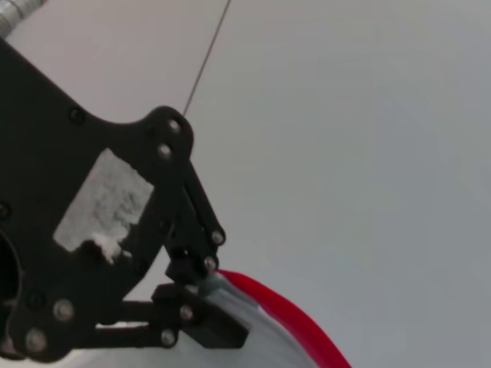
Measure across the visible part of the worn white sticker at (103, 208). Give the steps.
Actual span ≈ 1.4 cm
Edge pixels: (77, 193), (132, 226)
Apparent span = √((132 − 77)² + (226 − 193)²) = 64 px
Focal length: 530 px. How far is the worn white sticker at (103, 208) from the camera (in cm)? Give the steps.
Depth = focal length × actual span / apparent span = 530 × 1.4 / 64 = 11.6 cm
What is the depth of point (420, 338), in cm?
35.6
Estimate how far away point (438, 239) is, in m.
0.351
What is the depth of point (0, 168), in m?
0.102
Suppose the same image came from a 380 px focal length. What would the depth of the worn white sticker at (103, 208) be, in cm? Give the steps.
Depth = focal length × actual span / apparent span = 380 × 1.4 / 64 = 8.3 cm
